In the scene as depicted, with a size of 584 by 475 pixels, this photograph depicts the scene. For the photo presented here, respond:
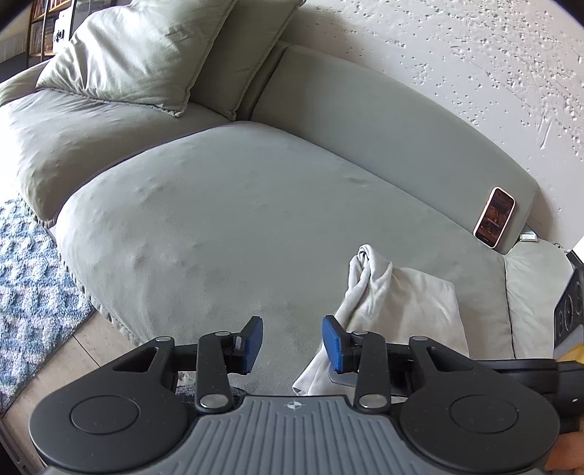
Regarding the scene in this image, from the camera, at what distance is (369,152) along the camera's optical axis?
658 mm

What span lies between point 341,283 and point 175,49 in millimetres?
685

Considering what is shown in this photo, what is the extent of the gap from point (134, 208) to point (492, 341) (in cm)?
57.1

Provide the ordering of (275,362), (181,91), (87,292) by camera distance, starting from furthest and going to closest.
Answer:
(181,91), (87,292), (275,362)

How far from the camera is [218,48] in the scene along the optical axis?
22.47 inches

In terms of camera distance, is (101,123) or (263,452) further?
(101,123)

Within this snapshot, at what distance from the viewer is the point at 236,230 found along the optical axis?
34.2cm

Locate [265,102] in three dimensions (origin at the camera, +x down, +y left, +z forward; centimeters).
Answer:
(-44.9, 8.8, 70.8)

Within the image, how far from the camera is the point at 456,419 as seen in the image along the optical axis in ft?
0.150

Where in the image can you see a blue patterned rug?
(29, 292)

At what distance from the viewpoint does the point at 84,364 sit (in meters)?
0.434

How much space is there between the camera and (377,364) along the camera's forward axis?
0.249ft

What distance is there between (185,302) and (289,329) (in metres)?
0.107

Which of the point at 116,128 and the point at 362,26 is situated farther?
the point at 362,26

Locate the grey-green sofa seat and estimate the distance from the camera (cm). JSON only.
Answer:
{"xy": [237, 219], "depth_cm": 36.0}

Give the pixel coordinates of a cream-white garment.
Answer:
(402, 303)

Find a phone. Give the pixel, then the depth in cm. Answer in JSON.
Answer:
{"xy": [495, 217], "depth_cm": 56.9}

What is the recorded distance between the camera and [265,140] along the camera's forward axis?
57.6 cm

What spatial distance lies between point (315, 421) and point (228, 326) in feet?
0.687

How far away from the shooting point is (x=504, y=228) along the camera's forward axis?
0.566 meters

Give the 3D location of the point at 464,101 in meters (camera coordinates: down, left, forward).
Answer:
(-0.451, -0.499, 0.585)
